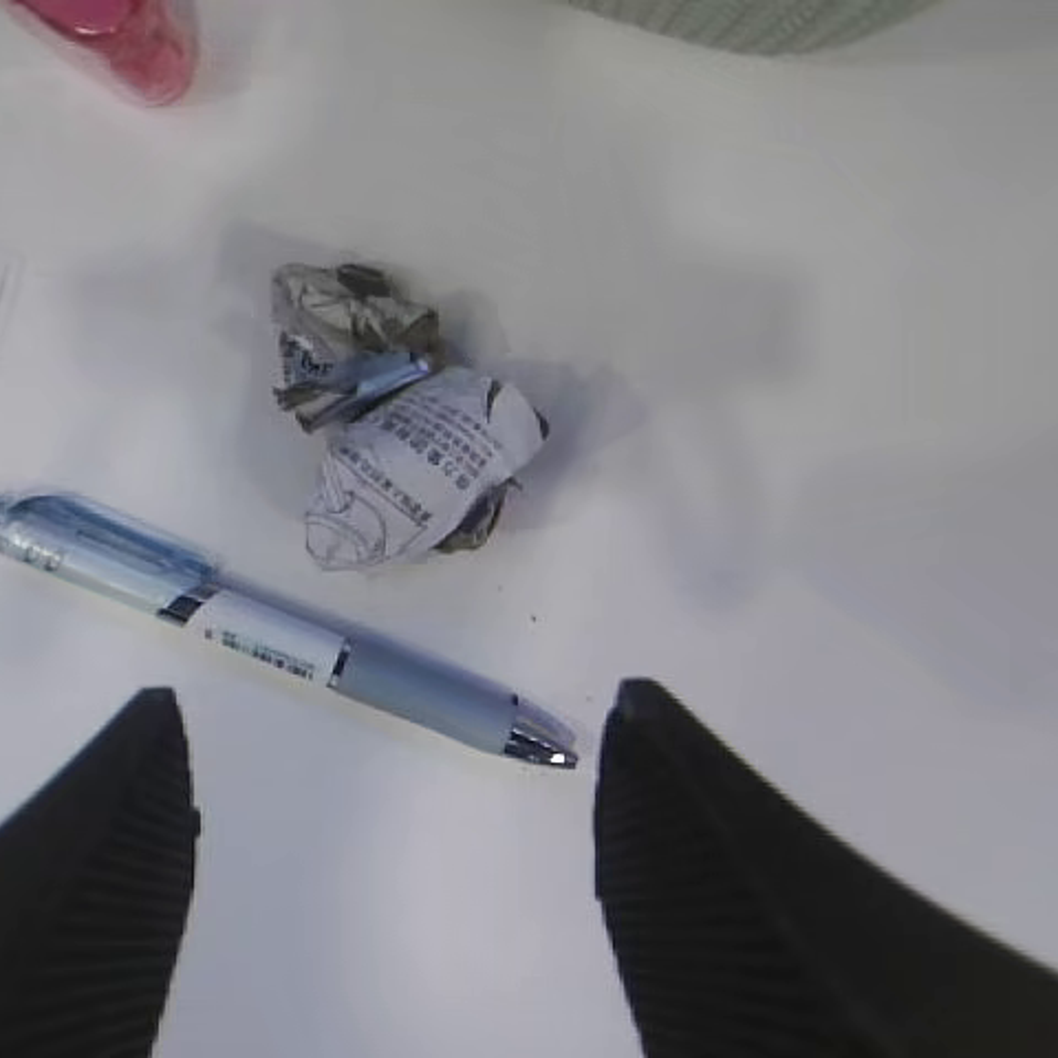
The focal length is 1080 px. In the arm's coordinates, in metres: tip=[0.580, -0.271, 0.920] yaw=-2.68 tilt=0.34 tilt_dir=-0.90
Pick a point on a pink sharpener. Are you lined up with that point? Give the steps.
Pink sharpener: at (139, 42)
Going straight down, the gripper lands at: (415, 565)
Gap right in the picture ≈ -0.054 m
Gap up in the picture ≈ 0.105 m
Picture right, in the arm's axes = (cos(yaw), sin(yaw)) = (cos(-2.68), sin(-2.68)) = (-0.895, -0.445)
Picture up, in the arm's axes = (-sin(yaw), cos(yaw)) = (0.445, -0.895)
Move = gap right × picture right + gap up × picture up = -0.054 × (-0.895, -0.445) + 0.105 × (0.445, -0.895) = (0.095, -0.070) m
Target = tip + move = (0.580, -0.271) + (0.095, -0.070) = (0.675, -0.341) m
Length of the move = √(0.095² + (-0.070)²) = 0.118 m
Lined up (within 0.02 m)? 0.118 ≥ 0.02, so no
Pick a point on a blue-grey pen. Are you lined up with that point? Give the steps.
Blue-grey pen: at (71, 538)
Going straight down, the gripper lands at: (415, 565)
Gap right in the picture ≈ -0.075 m
Gap up in the picture ≈ 0.004 m
Picture right, in the arm's axes = (cos(yaw), sin(yaw)) = (cos(-2.68), sin(-2.68)) = (-0.895, -0.445)
Picture up, in the arm's axes = (-sin(yaw), cos(yaw)) = (0.445, -0.895)
Move = gap right × picture right + gap up × picture up = -0.075 × (-0.895, -0.445) + 0.004 × (0.445, -0.895) = (0.069, 0.030) m
Target = tip + move = (0.580, -0.271) + (0.069, 0.030) = (0.649, -0.241) m
Length of the move = √(0.069² + 0.030²) = 0.075 m
Lined up (within 0.02 m)? 0.075 ≥ 0.02, so no
